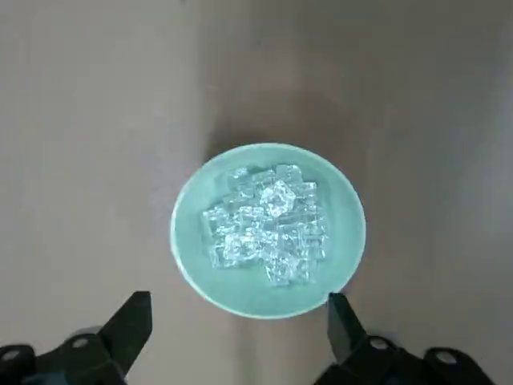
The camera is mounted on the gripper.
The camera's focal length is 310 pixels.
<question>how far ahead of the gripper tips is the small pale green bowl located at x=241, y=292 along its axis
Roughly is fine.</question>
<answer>0.09 meters.</answer>
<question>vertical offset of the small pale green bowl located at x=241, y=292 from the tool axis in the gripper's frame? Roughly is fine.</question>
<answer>0.04 meters down.</answer>
